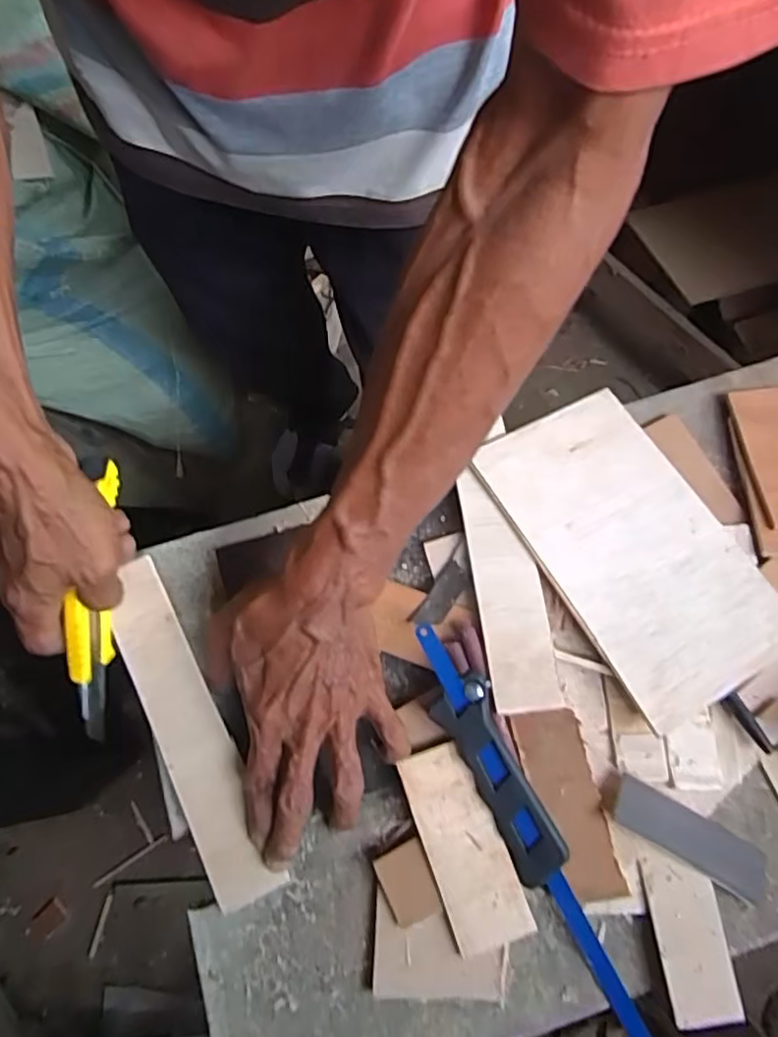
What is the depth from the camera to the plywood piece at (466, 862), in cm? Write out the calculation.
Edges: (431, 748), (500, 948)
Actual span parallel to the image plane ~ 12.5 cm
Span in pixels = sqrt((500 - 431)**2 + (948 - 748)**2) = 212 px
Focal length ~ 640 px
Distance = focal length * actual span / span in pixels = 640 * 12.5 / 212 = 37.7 cm
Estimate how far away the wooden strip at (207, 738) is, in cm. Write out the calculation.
Edges: (123, 567), (259, 899)
Actual span parallel to the image plane ~ 21.8 cm
Span in pixels = sqrt((259 - 123)**2 + (899 - 567)**2) = 359 px
Distance = focal length * actual span / span in pixels = 640 * 21.8 / 359 = 38.9 cm
